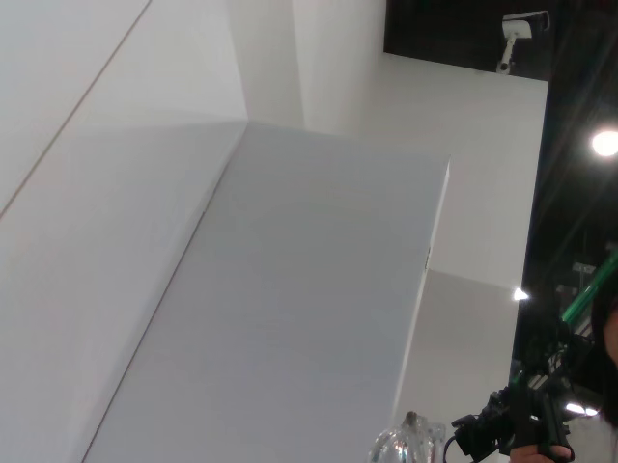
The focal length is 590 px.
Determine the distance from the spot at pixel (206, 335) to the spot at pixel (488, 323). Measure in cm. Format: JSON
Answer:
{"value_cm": 117.7}
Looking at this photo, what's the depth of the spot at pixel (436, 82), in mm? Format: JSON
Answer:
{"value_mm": 2354}
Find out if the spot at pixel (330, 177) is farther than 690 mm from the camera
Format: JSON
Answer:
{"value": true}
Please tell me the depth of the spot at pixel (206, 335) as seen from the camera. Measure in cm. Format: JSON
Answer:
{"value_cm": 85.8}
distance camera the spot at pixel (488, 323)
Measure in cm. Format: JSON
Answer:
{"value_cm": 179.4}
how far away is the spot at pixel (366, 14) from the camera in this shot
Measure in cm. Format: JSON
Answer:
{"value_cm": 198.6}
